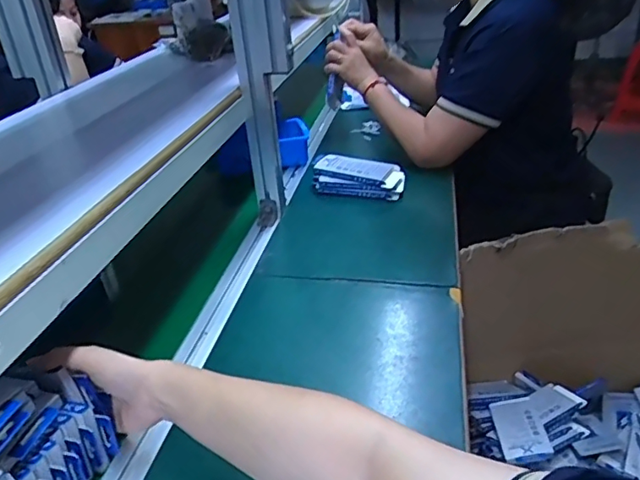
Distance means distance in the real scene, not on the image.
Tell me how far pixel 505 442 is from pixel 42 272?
78.5 centimetres

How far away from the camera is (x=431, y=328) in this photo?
0.664 metres

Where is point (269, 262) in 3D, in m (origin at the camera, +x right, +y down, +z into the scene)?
(-0.078, 0.034, 0.824)

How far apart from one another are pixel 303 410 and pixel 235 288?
0.381 m

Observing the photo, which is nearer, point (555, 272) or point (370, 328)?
point (370, 328)

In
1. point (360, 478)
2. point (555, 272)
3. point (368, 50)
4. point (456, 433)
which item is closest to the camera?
point (360, 478)

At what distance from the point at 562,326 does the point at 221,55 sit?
85.3 centimetres

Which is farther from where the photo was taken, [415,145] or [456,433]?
[415,145]

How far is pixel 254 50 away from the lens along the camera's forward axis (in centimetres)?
79.1

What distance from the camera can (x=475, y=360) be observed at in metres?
1.180

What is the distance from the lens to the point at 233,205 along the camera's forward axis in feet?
3.918

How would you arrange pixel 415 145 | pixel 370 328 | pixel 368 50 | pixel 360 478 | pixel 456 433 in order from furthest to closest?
pixel 368 50
pixel 415 145
pixel 370 328
pixel 456 433
pixel 360 478

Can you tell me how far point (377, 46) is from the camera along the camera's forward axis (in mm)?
1208

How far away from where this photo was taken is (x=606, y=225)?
94.4 centimetres

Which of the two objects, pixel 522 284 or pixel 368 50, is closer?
pixel 522 284

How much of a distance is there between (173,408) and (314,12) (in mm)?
1236

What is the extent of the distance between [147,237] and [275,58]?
1.625 feet

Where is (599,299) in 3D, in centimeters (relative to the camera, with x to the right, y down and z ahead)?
(52.7, 11.2, 101.3)

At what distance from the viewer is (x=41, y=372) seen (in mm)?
479

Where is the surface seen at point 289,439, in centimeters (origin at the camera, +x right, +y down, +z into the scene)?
(-2.3, 15.2, 40.8)

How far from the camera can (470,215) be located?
1.188 metres

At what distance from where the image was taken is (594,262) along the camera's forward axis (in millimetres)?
969

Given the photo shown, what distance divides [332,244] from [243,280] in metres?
0.271
